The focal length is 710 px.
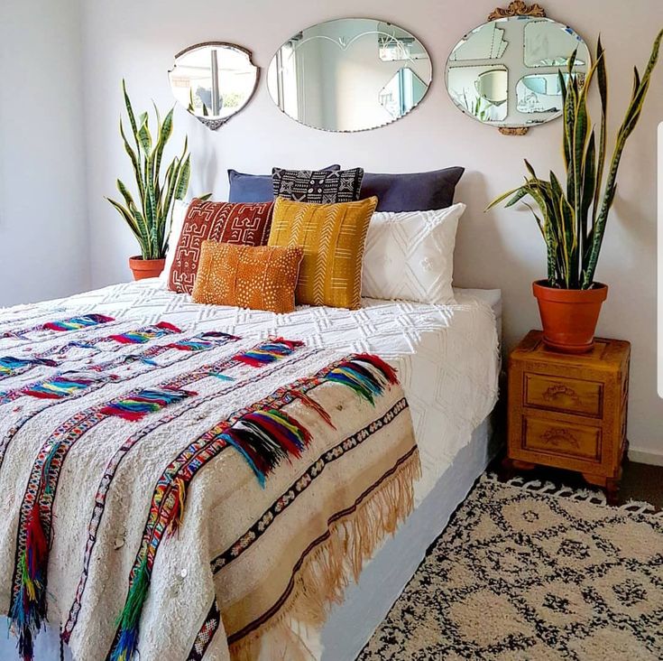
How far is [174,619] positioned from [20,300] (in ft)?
10.4

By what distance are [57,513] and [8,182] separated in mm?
2907

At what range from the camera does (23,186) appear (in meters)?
3.85

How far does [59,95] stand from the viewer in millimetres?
3957

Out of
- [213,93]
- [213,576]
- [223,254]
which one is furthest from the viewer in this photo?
[213,93]

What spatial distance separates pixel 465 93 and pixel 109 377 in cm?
200

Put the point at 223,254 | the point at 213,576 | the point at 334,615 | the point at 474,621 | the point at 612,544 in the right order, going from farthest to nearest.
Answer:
the point at 223,254
the point at 612,544
the point at 474,621
the point at 334,615
the point at 213,576

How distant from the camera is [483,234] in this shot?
10.2ft

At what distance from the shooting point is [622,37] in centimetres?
273

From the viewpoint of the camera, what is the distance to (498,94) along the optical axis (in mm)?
2936

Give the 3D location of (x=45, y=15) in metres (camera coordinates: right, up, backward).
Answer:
(-1.54, 1.70, -3.82)

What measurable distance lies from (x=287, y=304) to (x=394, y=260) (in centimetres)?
48

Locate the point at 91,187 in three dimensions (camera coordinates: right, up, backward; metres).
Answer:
(-1.42, 0.85, -4.20)

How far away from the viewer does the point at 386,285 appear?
280 cm

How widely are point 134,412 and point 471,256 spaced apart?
1982mm

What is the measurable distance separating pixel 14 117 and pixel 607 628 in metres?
3.61

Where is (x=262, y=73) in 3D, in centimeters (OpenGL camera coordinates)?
(-34, 126, -347)

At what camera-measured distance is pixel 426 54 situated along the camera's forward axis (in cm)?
306

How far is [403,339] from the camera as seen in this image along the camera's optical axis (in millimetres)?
2189

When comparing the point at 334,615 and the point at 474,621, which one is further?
the point at 474,621

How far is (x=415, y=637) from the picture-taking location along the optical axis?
1.85 metres

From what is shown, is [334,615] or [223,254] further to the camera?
[223,254]
